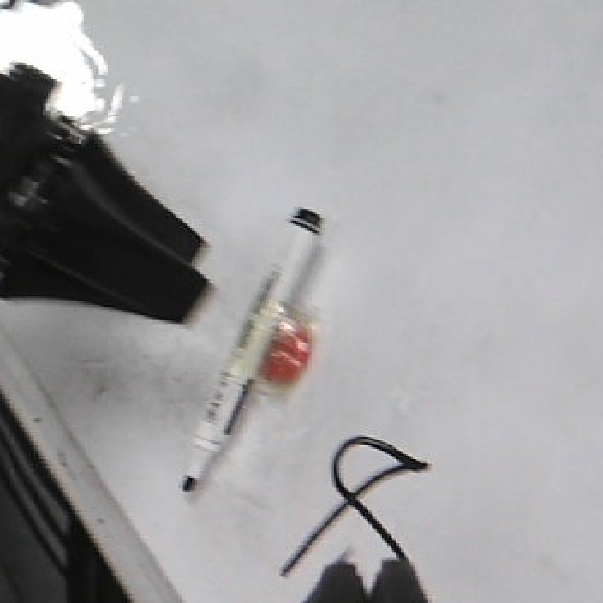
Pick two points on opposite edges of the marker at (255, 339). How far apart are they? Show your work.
Actual size ≈ 13.6 cm
Endpoints: (189, 490), (312, 213)
Apparent size = √((312 - 189)² + (490 - 213)²) = 303 px
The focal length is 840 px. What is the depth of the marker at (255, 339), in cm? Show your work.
Distance = focal length · actual size / apparent size = 840 · 13.6 / 303 = 37.7 cm
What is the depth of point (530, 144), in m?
0.354
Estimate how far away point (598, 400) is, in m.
0.315
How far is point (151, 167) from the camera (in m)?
0.460
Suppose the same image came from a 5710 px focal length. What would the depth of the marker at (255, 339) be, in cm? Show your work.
Distance = focal length · actual size / apparent size = 5710 · 13.6 / 303 = 256.3 cm
